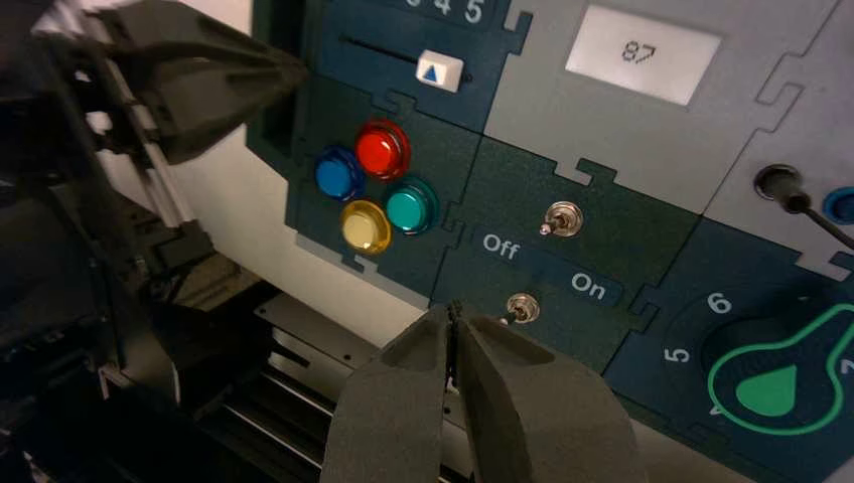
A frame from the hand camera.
[request] Give the pixel coordinates of the top switch.
[reply] x=562, y=220
[request] Find a display. Give the pixel, then the depth in inches.
[reply] x=642, y=52, 6.6 inches
